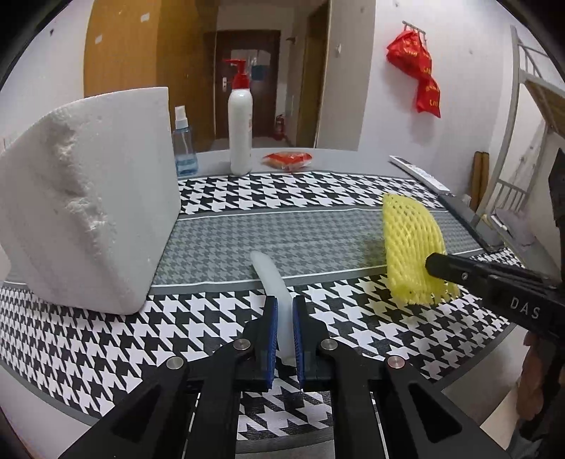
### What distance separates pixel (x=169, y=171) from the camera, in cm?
The camera is 21.2 cm from pixel (x=169, y=171).

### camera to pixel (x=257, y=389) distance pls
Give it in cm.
Somewhere near 6.4 cm.

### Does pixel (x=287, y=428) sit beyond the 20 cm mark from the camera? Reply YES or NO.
NO

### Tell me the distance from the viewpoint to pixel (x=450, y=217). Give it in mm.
It's roughly 302 mm from the lens.

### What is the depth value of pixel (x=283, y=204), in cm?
It's about 27.7 cm away.

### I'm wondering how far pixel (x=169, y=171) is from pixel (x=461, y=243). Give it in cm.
Just about 40.2 cm.

